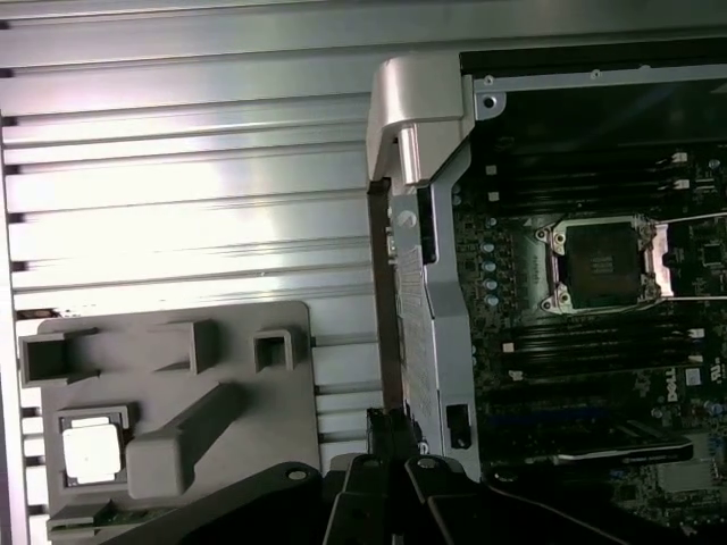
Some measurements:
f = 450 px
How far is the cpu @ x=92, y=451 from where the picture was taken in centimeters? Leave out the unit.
34.3
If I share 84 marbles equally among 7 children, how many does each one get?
Each child gets 12 marbles.
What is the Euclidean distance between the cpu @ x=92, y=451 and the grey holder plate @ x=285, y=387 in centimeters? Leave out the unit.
15.4
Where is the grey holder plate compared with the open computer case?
To the left of it
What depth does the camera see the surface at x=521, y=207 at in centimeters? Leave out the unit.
35.1
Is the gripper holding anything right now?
No, the gripper doesn't appear to be holding anything.
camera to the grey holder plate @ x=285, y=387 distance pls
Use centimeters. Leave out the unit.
36.2
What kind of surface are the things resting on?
A ridged, silvery metal surface
